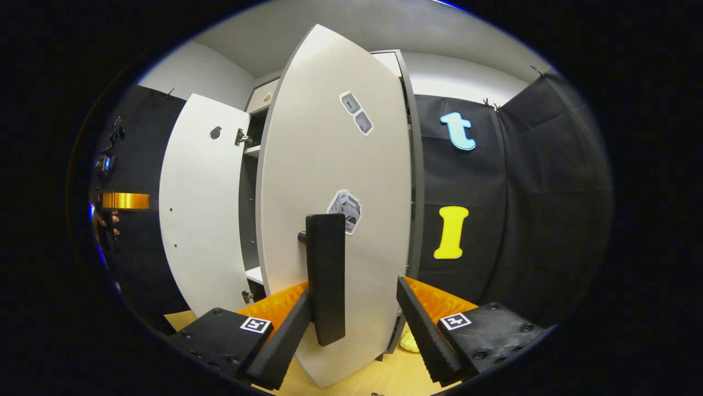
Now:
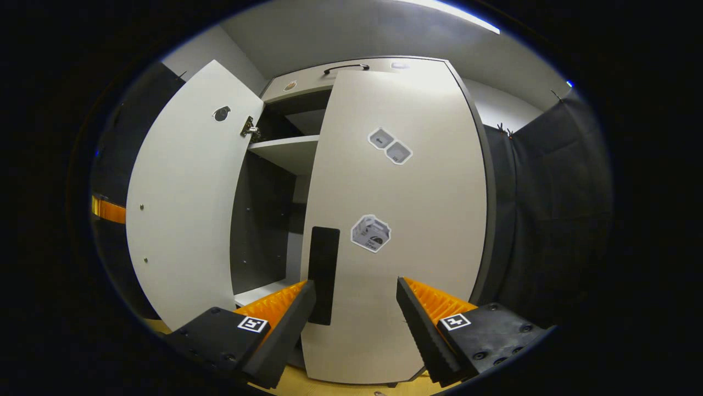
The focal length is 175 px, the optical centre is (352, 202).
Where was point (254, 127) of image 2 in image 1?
[245, 136]
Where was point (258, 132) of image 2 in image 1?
[249, 139]
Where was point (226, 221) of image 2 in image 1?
[234, 212]
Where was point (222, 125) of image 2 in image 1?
[217, 141]
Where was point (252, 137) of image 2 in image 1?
[245, 143]
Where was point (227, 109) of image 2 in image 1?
[219, 128]
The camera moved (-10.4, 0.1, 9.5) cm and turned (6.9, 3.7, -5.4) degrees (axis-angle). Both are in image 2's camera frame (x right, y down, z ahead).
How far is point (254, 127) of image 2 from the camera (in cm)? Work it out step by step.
Match in image 1: (245, 136)
Lens distortion: too large to triangulate
Depth ~ 36.0 cm
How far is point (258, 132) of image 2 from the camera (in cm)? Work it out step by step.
Match in image 1: (249, 139)
Lens distortion: too large to triangulate
Depth ~ 38.0 cm
